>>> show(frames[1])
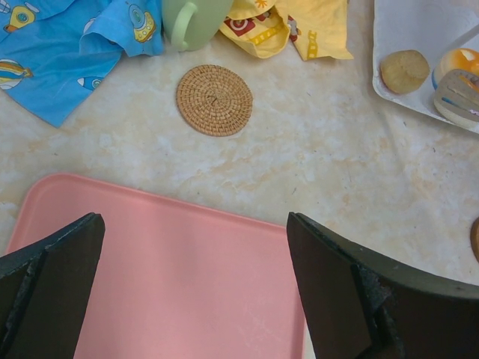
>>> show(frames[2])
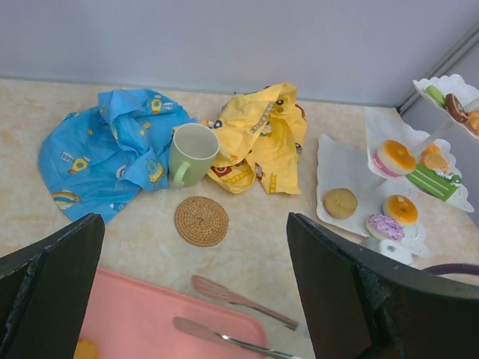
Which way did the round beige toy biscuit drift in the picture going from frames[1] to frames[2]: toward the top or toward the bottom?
Toward the bottom
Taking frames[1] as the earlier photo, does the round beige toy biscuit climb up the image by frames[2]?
No
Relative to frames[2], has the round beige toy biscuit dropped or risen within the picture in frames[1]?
Risen
